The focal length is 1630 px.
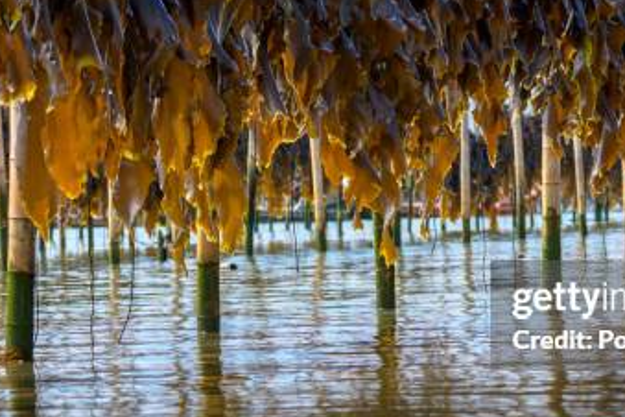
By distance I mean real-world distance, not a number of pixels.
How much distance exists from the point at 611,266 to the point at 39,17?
12646 mm

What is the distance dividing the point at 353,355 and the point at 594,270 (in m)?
9.27

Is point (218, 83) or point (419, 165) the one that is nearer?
point (218, 83)

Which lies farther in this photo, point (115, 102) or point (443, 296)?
point (443, 296)

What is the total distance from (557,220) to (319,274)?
5.65 metres

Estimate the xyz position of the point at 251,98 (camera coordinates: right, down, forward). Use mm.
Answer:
(-312, -563, 8362)

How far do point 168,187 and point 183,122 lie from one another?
0.99 m

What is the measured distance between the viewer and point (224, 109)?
20.8 ft

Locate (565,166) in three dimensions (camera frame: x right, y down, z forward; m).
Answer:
(7.35, -1.21, 47.04)

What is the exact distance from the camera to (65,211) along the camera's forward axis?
96.1 feet

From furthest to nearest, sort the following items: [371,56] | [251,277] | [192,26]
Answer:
[251,277], [371,56], [192,26]

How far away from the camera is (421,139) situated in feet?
28.4

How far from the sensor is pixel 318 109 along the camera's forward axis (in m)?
7.56

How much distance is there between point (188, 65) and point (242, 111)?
1.09m

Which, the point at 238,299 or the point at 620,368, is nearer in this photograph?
the point at 620,368

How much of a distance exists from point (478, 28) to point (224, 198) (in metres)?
2.55

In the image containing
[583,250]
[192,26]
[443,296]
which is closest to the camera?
[192,26]

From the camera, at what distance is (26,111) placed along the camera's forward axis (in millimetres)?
6655

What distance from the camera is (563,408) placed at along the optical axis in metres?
5.67

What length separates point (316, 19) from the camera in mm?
7447

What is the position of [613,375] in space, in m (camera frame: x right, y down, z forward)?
(1.23, 0.68, 6.63)

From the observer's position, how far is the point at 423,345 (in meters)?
8.30

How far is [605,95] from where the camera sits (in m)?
11.2
